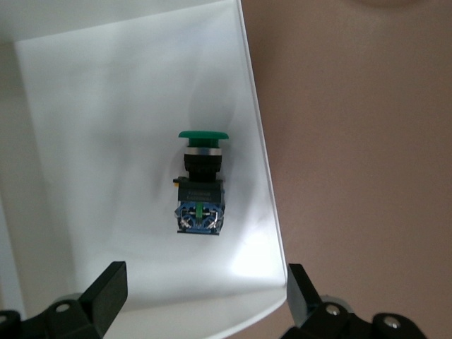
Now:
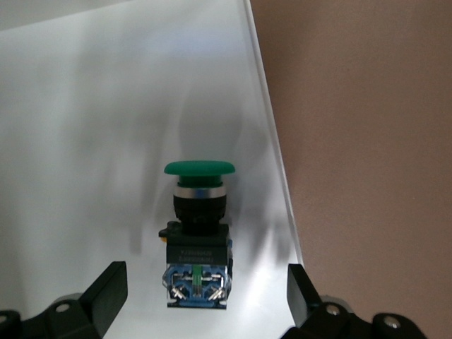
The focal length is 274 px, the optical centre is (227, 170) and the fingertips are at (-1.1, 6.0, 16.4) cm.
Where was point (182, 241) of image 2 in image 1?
[189, 185]
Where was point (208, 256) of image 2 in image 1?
[208, 196]
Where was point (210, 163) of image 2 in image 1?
[211, 132]
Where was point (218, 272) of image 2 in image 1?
[214, 209]
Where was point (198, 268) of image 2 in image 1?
[200, 204]
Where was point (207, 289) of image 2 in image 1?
[205, 221]
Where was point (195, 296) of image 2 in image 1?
[197, 225]
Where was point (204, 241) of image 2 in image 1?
[205, 186]
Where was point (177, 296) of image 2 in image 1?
[184, 225]
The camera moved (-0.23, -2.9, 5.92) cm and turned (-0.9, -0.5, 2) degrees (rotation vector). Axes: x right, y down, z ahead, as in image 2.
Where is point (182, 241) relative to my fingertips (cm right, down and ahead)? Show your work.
Same point in image 1: (189, 185)
Lens distortion: small
Without the rotation = (189, 185) rotated by (0.9, 0.5, -2) degrees = (192, 182)
Disparity in y = 182 - 241 = -59 px
Pixels from centre = 182 - 170 = 12 px
Depth = (focal length · move down - pixels from centre · move ahead) / disparity = (274 · (-2.9) - 12 · 5.92) / (-59) = (-794.6 - 71.04) / (-59) = -865.64 / (-59) = 14.7 cm
Right of the camera = (x - centre x) · depth / focal length = (182 - 227) · 14.7 / 274 = -2.4 cm
Down from the camera = (y - centre y) · depth / focal length = (241 - 170) · 14.7 / 274 = 3.8 cm
Offset = (right, down, depth) - fingertips = (-2.4, 3.8, 14.7) - (-1.1, 6.0, 16.4) = (-1.3, -2.2, -1.7) cm
If I closed now, would that point be between the fingertips? no
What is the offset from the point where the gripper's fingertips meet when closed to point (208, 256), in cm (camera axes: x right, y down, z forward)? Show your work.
Same point in image 1: (208, 196)
Lens distortion: small
Without the rotation = (208, 196) rotated by (0.9, 0.5, -2) degrees = (211, 192)
Disparity in y = 192 - 256 = -64 px
Pixels from centre = 192 - 170 = 22 px
Depth = (focal length · move down - pixels from centre · move ahead) / disparity = (274 · (-2.9) - 22 · 5.92) / (-64) = (-794.6 - 130.24) / (-64) = -924.84 / (-64) = 14.5 cm
Right of the camera = (x - centre x) · depth / focal length = (208 - 227) · 14.5 / 274 = -1.0 cm
Down from the camera = (y - centre y) · depth / focal length = (256 - 170) · 14.5 / 274 = 4.6 cm
Offset = (right, down, depth) - fingertips = (-1.0, 4.6, 14.5) - (-1.1, 6.0, 16.4) = (0.1, -1.4, -1.9) cm
If I closed now, would that point be between the fingertips? maybe
